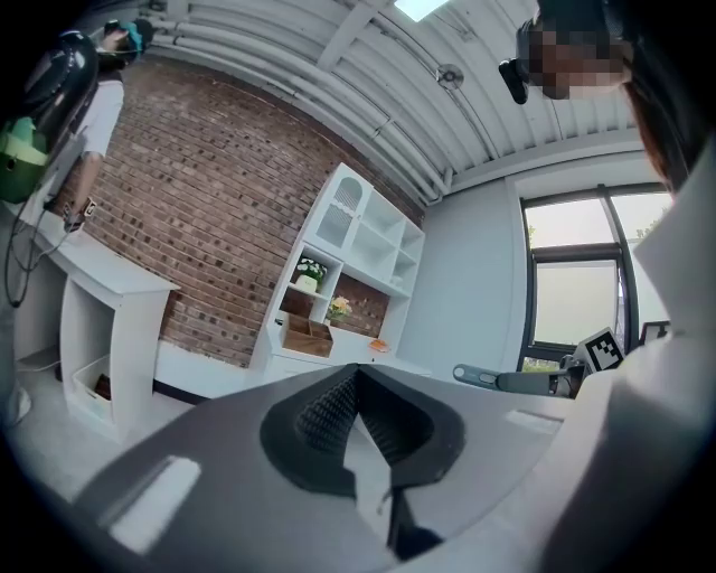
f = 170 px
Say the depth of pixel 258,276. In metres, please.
1.052 m.

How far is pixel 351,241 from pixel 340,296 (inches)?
20.2 in.

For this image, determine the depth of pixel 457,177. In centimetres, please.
171.7 cm.

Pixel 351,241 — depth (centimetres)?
108.4 cm.

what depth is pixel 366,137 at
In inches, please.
53.8 in.

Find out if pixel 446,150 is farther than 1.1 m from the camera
Yes.

